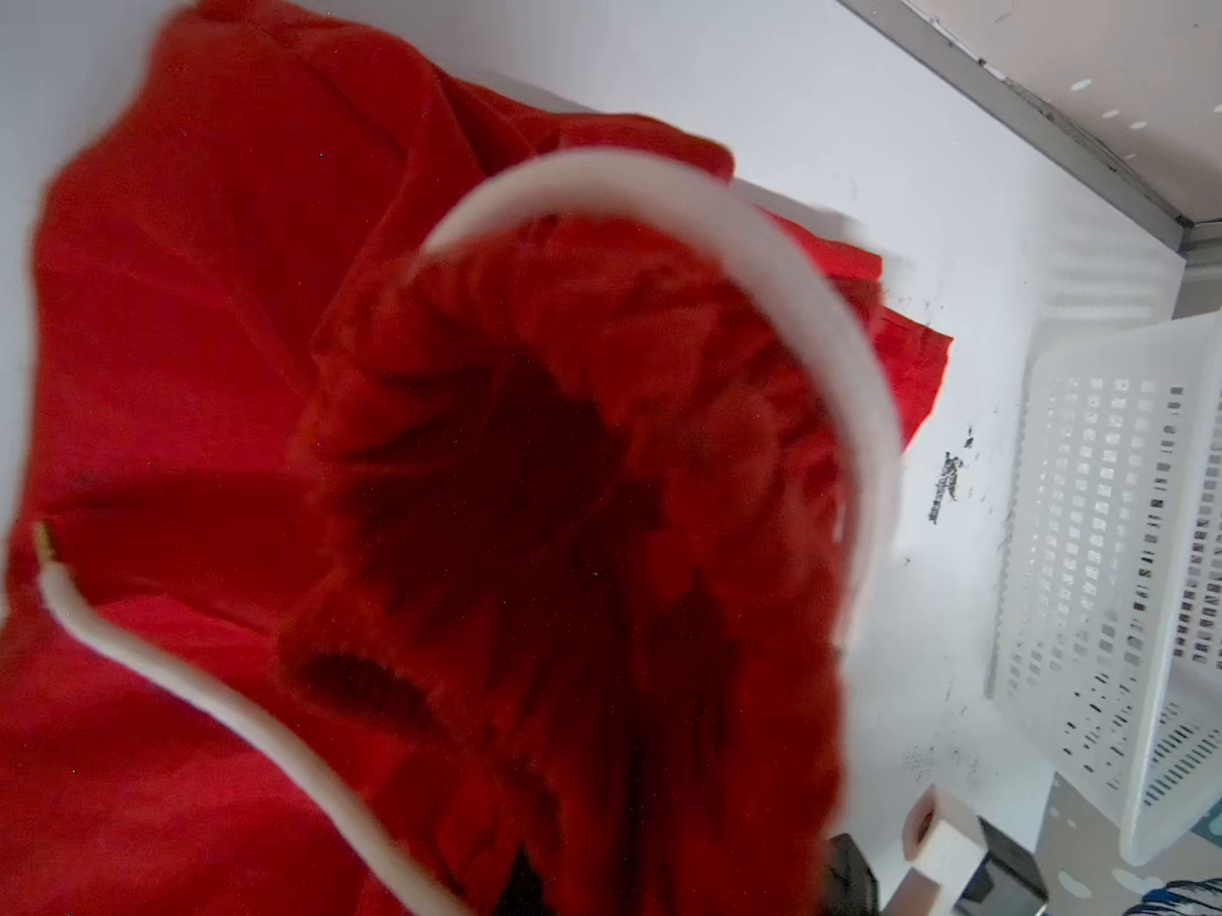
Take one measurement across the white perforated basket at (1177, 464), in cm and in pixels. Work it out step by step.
True size ≈ 31.8 cm
Opposite edges: (1126, 859), (1198, 317)
Size in pixels = √((1198 − 1126)² + (859 − 317)²) = 547 px
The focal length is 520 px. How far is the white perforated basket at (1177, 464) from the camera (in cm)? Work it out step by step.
Distance = focal length × true size ÷ size in pixels = 520 × 31.8 ÷ 547 = 30.2 cm
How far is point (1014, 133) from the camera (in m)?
0.339
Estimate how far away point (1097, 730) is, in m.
0.341
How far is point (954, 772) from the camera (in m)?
0.427
